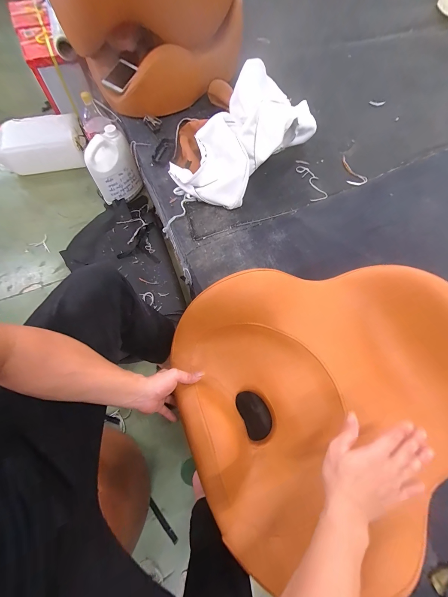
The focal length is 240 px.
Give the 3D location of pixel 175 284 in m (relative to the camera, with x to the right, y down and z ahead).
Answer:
(-0.189, -0.052, 0.951)

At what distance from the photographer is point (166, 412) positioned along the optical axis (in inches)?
21.34

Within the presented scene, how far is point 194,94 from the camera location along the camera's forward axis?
3.488 ft

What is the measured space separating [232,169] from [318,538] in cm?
80.1

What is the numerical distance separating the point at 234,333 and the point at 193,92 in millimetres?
1109

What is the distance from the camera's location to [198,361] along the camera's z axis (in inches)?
21.71

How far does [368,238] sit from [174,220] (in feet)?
1.933

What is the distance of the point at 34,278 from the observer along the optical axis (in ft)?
3.253

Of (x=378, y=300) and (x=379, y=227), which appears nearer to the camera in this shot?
(x=378, y=300)

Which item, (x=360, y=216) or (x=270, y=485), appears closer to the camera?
(x=270, y=485)

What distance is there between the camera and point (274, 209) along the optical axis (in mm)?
789

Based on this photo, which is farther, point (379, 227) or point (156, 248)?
point (156, 248)

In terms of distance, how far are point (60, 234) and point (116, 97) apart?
0.592 metres

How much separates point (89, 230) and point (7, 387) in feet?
3.012

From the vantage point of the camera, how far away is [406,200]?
2.674 ft

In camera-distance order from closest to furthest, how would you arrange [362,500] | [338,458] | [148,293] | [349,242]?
1. [362,500]
2. [338,458]
3. [349,242]
4. [148,293]

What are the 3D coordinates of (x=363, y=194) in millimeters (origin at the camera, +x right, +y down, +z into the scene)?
(467, -349, 821)

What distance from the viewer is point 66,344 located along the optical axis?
14.97 inches

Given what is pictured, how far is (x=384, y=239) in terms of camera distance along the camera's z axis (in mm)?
731

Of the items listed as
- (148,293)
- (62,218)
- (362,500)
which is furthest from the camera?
(62,218)

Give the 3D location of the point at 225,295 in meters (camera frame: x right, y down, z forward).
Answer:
(0.002, -0.006, 0.515)

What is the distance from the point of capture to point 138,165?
0.975 metres

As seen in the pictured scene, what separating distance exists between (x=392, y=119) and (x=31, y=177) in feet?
5.471
